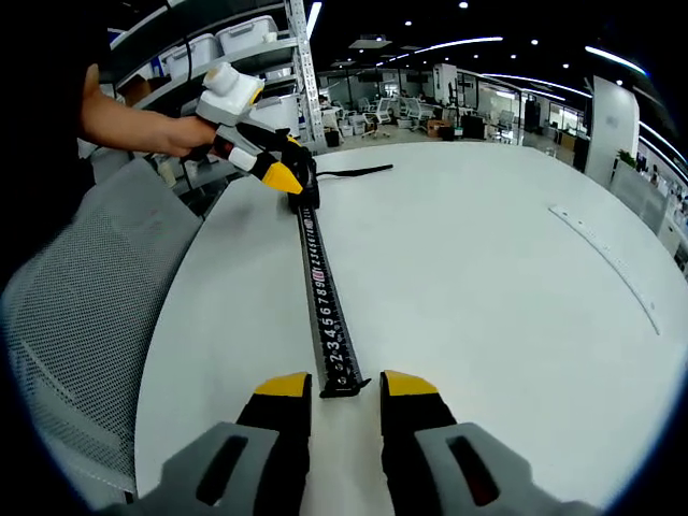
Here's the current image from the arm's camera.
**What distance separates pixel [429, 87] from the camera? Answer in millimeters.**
Roughly 4417 mm from the viewpoint.

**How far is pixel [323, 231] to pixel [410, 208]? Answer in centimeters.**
Looks like 12.3 cm.

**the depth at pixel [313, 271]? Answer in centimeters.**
Somewhere near 19.5 cm.

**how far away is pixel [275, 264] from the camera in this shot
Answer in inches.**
Its depth is about 9.3 in.

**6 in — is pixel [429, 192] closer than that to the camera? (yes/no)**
No

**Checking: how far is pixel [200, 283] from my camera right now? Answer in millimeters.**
The depth is 229 mm.

